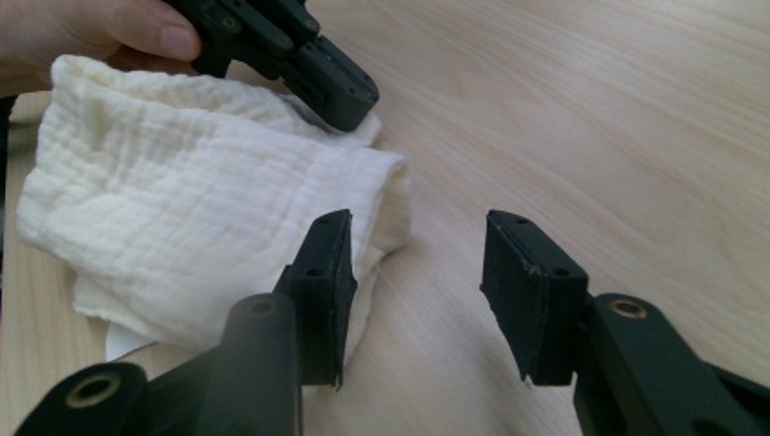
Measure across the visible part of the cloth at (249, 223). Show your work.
Physical size ≈ 12.7 cm
Endpoints: (32, 172), (384, 255)
Apparent size = √((384 - 32)² + (255 - 172)²) = 362 px
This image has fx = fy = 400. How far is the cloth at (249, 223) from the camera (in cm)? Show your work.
Depth = focal length · physical size / apparent size = 400 · 12.7 / 362 = 14.0 cm
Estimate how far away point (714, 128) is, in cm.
16.4
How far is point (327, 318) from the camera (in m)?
0.072
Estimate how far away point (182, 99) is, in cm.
14.4
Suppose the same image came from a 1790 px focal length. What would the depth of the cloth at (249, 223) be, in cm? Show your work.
Depth = focal length · physical size / apparent size = 1790 · 12.7 / 362 = 62.8 cm
